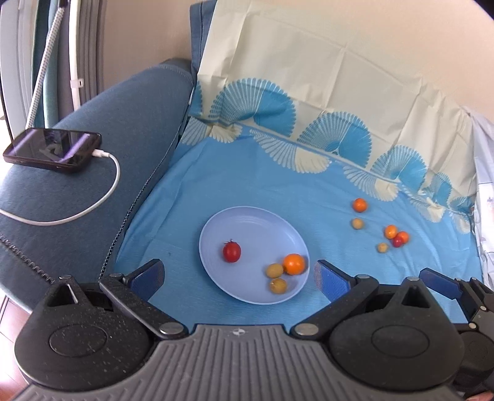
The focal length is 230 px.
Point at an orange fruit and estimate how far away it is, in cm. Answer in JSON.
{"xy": [293, 264], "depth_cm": 36.4}
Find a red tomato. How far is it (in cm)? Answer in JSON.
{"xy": [232, 251], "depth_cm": 35.8}
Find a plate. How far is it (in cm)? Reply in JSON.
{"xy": [247, 222], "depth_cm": 43.2}
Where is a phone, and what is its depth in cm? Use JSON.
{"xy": [52, 153], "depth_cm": 21.0}
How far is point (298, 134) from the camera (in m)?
0.664
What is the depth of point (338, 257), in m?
0.439
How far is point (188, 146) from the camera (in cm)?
56.9
